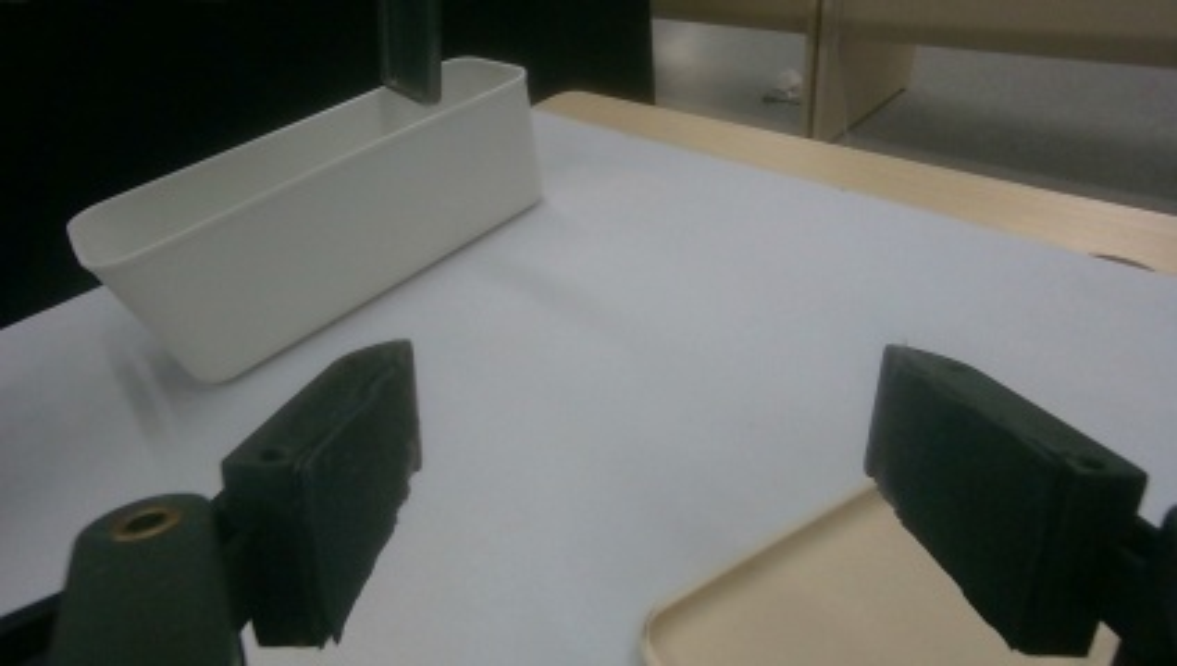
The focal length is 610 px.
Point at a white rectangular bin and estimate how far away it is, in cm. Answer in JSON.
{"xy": [242, 248], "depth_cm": 32.3}
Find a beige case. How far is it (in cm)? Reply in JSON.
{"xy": [845, 598], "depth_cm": 20.8}
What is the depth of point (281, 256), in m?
0.338
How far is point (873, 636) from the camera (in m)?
0.198
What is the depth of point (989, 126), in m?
1.793
